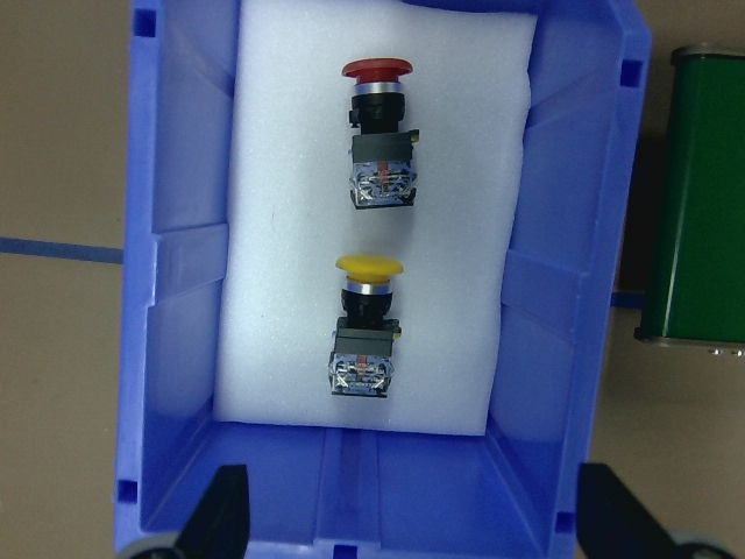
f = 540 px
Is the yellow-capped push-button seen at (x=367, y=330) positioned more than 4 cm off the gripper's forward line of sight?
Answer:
No
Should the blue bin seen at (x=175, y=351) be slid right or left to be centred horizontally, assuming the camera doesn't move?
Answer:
Right
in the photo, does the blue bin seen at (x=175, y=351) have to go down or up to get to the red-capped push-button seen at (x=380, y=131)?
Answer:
Up
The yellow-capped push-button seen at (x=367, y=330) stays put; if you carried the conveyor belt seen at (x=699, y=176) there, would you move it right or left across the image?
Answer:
Left
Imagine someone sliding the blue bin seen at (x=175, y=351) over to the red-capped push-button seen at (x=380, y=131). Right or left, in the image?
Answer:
Right
